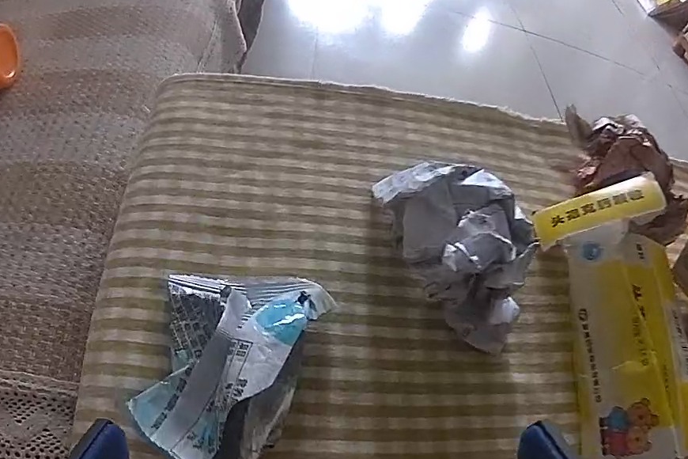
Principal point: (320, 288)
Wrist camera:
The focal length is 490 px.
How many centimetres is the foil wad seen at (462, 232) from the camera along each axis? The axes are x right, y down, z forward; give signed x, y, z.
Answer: (5.4, -2.3, 18.4)
